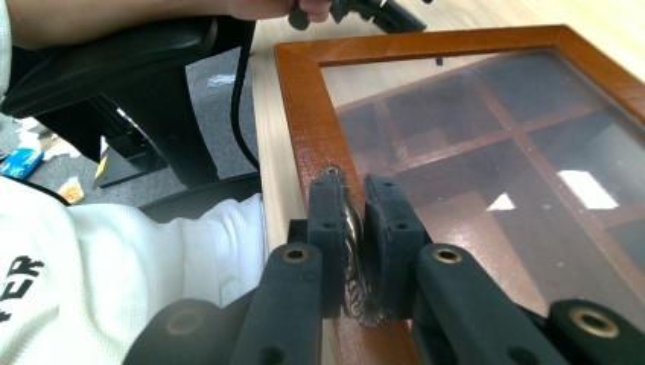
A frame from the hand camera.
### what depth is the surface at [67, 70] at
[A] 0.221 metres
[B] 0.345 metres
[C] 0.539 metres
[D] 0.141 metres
B

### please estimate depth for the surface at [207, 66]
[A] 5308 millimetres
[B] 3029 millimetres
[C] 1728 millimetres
C

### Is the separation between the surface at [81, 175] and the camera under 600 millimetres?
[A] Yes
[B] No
B

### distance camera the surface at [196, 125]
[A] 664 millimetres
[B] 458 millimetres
B

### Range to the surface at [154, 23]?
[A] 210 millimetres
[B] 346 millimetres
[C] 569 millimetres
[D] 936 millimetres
B

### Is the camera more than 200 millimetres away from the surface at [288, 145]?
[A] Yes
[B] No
A

